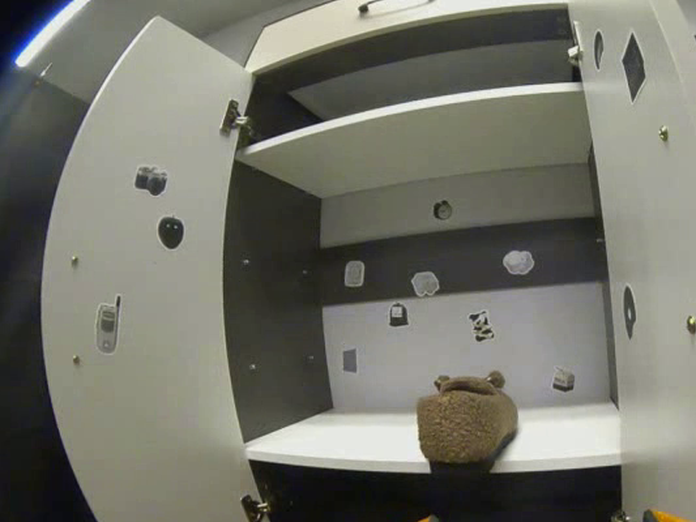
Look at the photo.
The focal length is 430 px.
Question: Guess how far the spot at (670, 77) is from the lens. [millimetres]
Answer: 125

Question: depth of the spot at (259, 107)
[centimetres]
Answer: 64.8

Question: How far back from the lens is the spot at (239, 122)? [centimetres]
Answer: 59.8

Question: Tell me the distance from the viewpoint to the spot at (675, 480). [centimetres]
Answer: 13.0

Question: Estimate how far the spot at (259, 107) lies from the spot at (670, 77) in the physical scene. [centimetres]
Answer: 62.8

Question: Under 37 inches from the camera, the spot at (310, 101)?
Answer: yes

